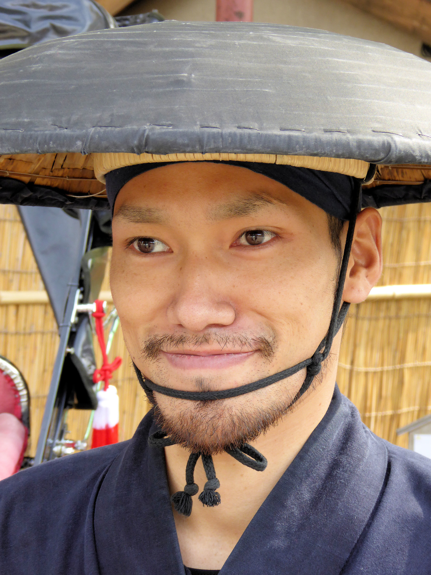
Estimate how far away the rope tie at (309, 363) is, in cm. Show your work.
Edges: (362, 181), (179, 512)
True size ~ 23.9 cm
Size in the image = sqrt((362 - 179)**2 + (512 - 181)**2) = 378 px
Focal length ~ 1500 px
Depth = focal length * true size / size in the image = 1500 * 23.9 / 378 = 94.8 cm
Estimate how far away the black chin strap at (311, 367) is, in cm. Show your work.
Edges: (358, 182), (180, 512)
True size ~ 23.7 cm
Size in the image = sqrt((358 - 180)**2 + (512 - 182)**2) = 375 px
Depth = focal length * true size / size in the image = 1500 * 23.7 / 375 = 94.8 cm
